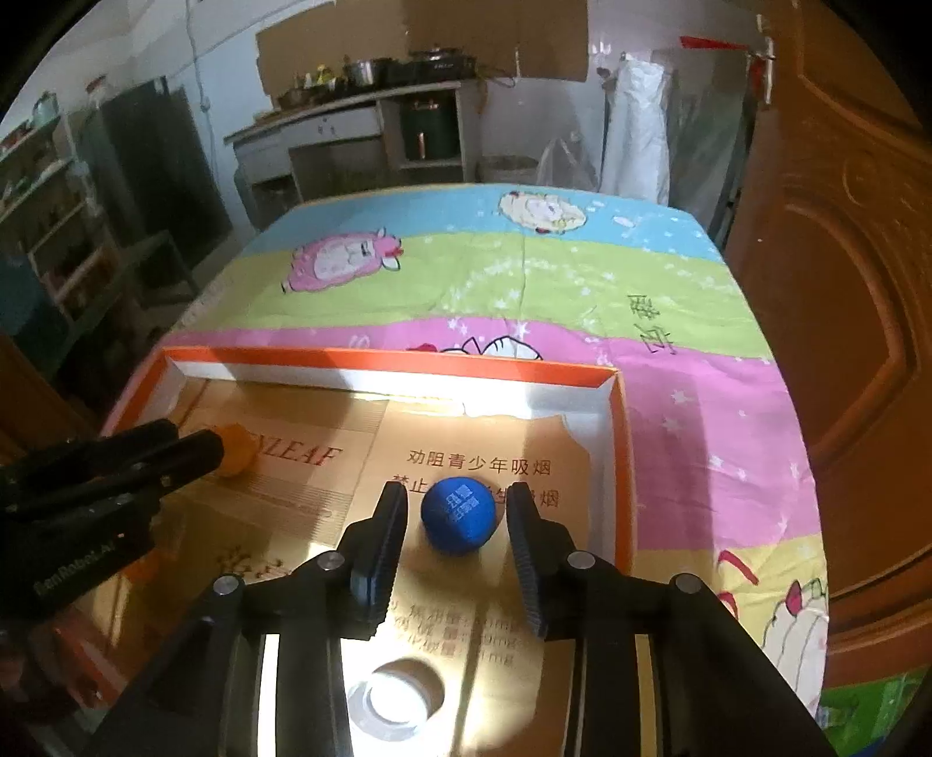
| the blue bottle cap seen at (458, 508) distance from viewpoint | 13.2 cm. |
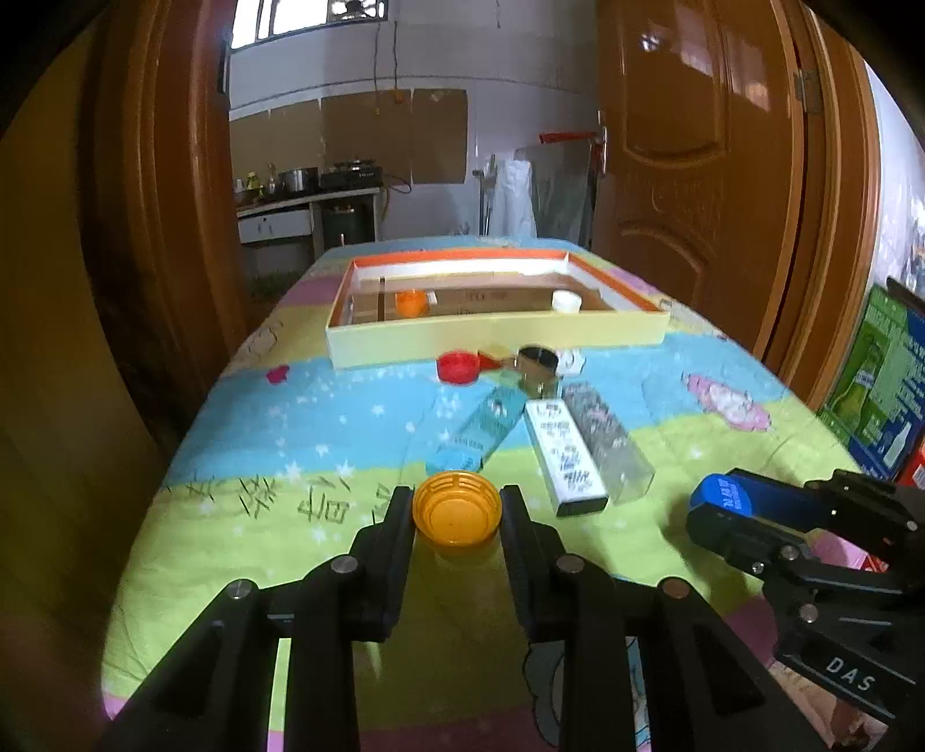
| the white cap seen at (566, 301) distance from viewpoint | 33.3 cm. |
